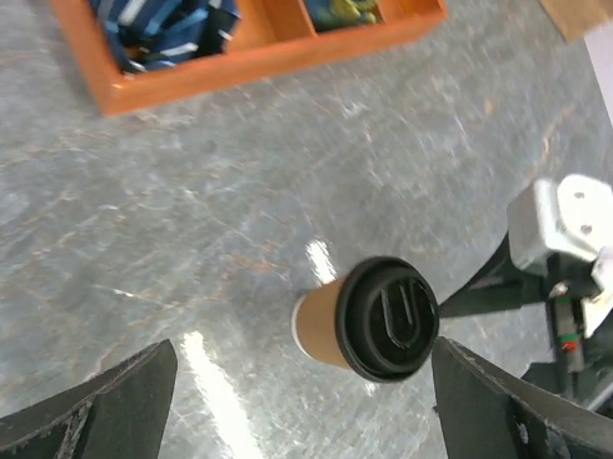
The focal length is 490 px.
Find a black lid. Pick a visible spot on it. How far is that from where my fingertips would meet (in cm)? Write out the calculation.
Where the fingertips would meet: pixel (301, 352), depth ≈ 14.9 cm
Black lid: pixel (388, 310), depth ≈ 33.2 cm
Ahead = object depth − fingertip depth = 33.2 − 14.9 = 18.3 cm
Right of the fingertips ≈ 5.6 cm
Down from the fingertips ≈ -0.5 cm
Straight-line distance = √(ahead² + right² + down²) = √(18.3² + 5.6² + (-0.5)²) = 19.1 cm
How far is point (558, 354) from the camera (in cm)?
25.3
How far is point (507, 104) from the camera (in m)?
0.595
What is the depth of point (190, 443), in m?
0.359
